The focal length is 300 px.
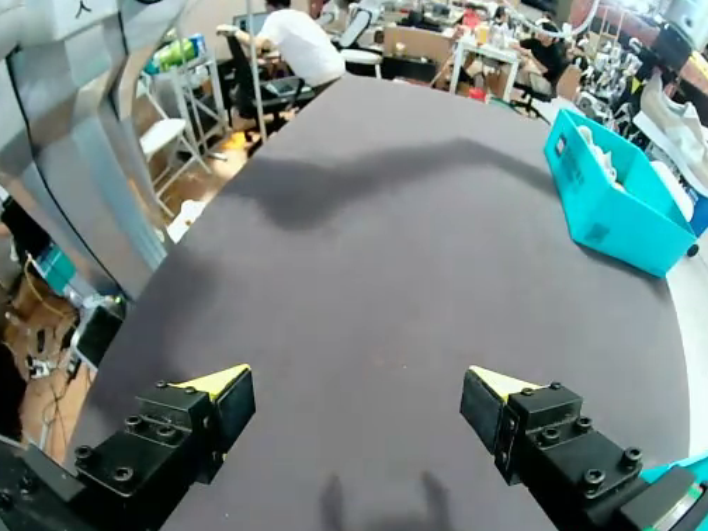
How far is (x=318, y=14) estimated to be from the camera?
3.335 m

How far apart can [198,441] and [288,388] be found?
0.807 feet

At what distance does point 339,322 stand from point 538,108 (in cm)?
385.0

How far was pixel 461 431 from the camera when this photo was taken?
26.6 centimetres

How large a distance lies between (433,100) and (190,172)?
169.4 centimetres

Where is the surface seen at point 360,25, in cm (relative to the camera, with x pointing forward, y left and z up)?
(241.7, -5.4, 257.4)

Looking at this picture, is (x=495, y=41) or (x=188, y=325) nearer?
(x=188, y=325)

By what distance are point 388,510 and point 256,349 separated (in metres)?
0.230

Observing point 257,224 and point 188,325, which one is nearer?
point 188,325

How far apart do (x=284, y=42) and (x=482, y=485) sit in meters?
2.110

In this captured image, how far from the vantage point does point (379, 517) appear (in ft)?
0.697

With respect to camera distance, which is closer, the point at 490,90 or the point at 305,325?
the point at 305,325

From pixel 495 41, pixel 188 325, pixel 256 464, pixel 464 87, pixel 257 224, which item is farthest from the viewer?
pixel 464 87

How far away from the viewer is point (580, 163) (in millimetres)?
431

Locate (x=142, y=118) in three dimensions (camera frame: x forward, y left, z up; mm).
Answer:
(1396, 1392, 957)

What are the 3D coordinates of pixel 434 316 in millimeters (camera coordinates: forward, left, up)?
(351, -99, -63)

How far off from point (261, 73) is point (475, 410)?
95.75 inches

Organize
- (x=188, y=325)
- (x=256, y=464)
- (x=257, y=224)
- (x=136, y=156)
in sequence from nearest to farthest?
(x=256, y=464), (x=188, y=325), (x=257, y=224), (x=136, y=156)

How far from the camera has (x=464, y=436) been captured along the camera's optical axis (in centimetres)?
26.4

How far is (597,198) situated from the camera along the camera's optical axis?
1.201ft

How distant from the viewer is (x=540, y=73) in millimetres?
2034

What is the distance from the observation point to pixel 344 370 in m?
0.310

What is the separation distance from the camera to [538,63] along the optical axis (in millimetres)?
1969
